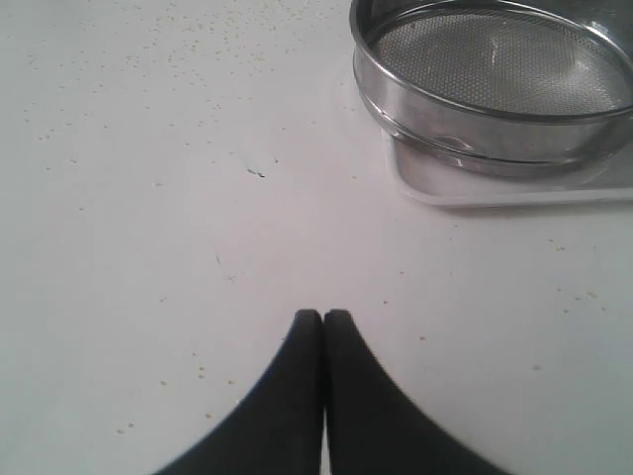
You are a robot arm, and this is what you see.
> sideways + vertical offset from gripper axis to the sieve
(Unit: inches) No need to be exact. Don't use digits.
five inches to the right; one inch up
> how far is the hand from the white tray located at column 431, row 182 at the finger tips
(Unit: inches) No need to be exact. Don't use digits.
eight inches
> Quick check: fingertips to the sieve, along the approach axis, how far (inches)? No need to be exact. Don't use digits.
ten inches
